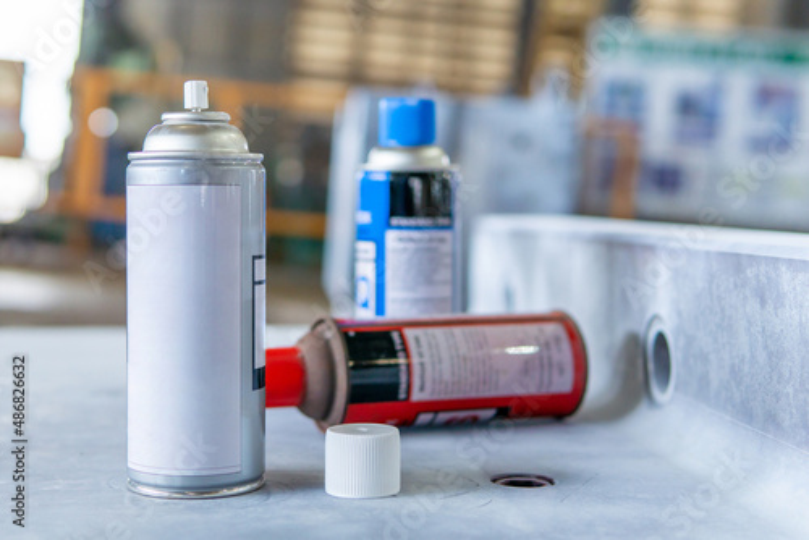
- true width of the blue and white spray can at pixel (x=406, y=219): 6 centimetres
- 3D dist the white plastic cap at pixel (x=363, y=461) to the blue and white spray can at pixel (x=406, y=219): 25 centimetres
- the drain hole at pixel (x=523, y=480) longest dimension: 3 centimetres
